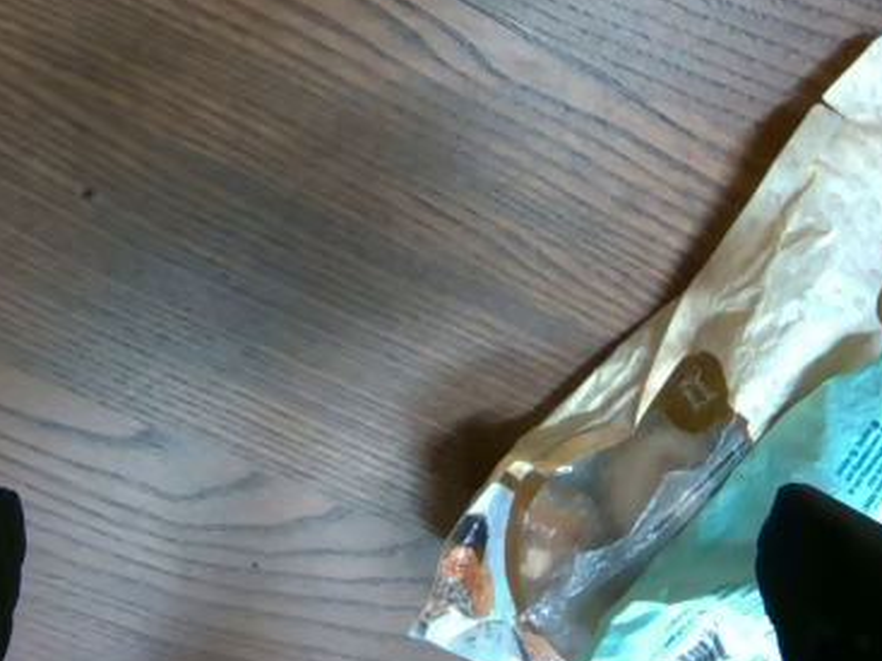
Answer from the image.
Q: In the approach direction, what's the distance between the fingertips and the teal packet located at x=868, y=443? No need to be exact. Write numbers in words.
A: eighty-five millimetres
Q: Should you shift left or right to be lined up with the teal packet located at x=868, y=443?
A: right
